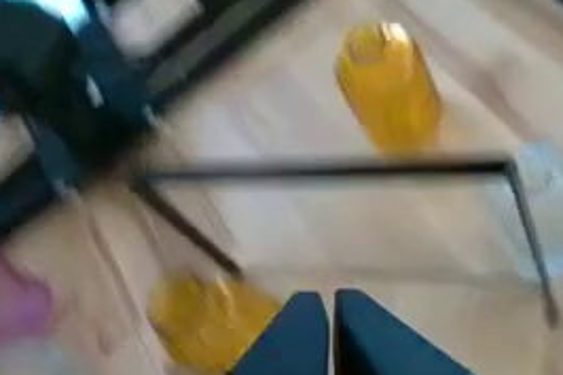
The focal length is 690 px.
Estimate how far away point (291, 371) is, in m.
0.075
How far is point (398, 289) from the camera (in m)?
0.423
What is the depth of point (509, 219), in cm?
45.6
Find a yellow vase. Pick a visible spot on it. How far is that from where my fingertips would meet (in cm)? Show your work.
Where the fingertips would meet: pixel (328, 320), depth ≈ 10.9 cm
Yellow vase: pixel (386, 83), depth ≈ 46.8 cm
Ahead = object depth − fingertip depth = 46.8 − 10.9 = 35.9 cm
Right of the fingertips ≈ 7.4 cm
Down from the fingertips ≈ -9.9 cm
Distance = √(ahead² + right² + down²) = √(35.9² + 7.4² + (-9.9)²) = 38.0 cm
